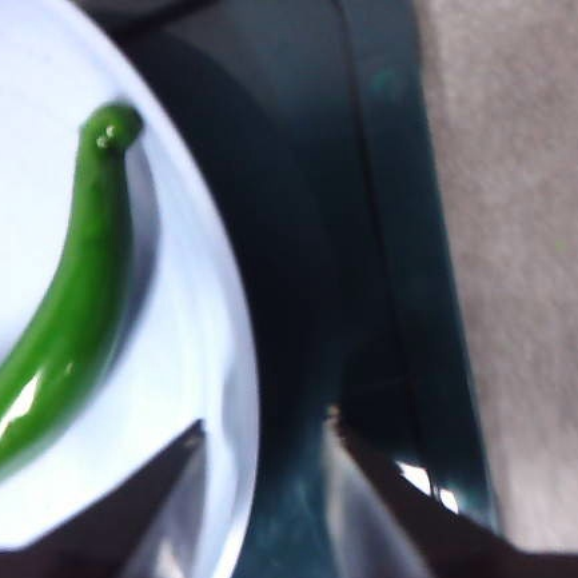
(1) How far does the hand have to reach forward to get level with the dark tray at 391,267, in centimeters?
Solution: About 1.0 cm, forward only.
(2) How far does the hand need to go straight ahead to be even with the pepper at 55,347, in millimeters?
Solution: I'd say 12 mm.
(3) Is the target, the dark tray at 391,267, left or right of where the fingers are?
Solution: Right, as far as I can tell.
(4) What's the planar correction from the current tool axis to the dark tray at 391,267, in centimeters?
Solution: Move 2.7 cm to the right and 3.6 cm up.
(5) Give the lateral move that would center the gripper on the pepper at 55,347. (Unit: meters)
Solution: It comes to 0.049 m to the left.
